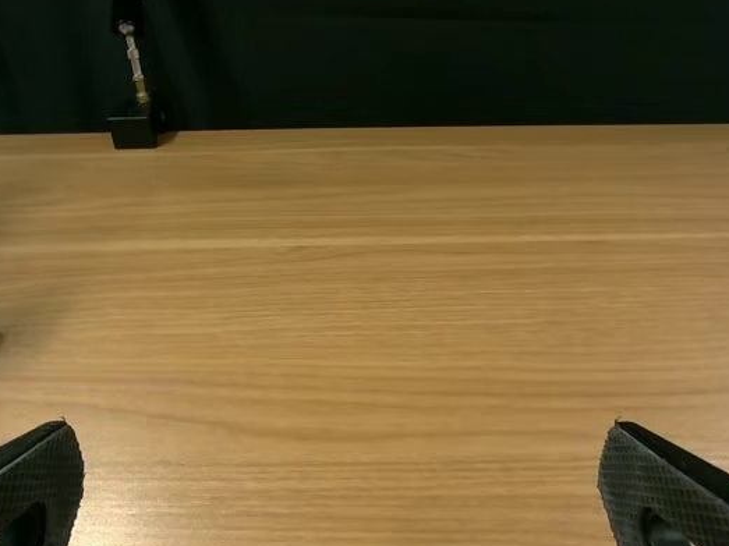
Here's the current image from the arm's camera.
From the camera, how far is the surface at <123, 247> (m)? around 0.410 m
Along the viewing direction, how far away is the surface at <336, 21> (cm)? around 62.9 cm
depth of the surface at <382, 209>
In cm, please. around 45.9 cm
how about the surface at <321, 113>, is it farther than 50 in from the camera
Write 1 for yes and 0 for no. 0
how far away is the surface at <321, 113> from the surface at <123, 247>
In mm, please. around 360 mm
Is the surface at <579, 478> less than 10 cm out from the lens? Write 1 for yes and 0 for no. 0
